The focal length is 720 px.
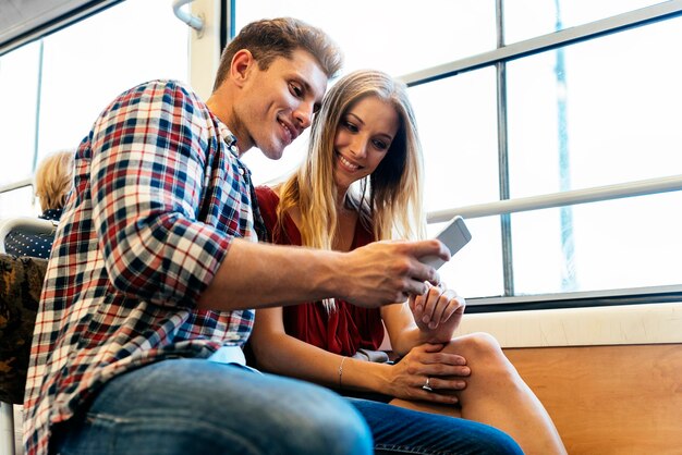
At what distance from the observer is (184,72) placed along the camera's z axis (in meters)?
2.33

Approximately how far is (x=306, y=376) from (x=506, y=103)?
817mm

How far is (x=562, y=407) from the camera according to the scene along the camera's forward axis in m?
1.32

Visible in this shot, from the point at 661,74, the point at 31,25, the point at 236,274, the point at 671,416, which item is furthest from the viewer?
the point at 31,25

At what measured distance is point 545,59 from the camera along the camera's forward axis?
1.58 metres

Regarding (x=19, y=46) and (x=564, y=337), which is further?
(x=19, y=46)

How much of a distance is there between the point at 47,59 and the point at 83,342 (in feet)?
8.48

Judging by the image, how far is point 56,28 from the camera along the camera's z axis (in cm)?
281

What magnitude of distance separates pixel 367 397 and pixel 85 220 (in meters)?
0.61

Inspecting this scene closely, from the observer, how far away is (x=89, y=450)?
62cm

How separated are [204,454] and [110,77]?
8.12 ft

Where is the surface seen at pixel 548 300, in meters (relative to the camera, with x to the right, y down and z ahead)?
(0.42, 0.15, 1.46)

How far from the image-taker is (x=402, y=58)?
5.94 ft

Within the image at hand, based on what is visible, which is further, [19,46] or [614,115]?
[19,46]

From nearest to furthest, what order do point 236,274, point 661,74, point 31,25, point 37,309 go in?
1. point 236,274
2. point 37,309
3. point 661,74
4. point 31,25

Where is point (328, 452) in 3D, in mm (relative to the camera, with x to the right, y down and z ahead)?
(-9, 167, 532)

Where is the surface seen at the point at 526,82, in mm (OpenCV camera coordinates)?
(413, -323, 1594)

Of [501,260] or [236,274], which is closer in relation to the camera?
[236,274]

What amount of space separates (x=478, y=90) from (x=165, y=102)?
40.9 inches

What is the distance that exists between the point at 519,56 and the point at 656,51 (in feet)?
0.92

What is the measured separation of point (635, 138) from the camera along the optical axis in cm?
148

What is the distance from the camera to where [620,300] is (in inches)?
53.4

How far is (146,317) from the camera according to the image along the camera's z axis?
2.30 feet
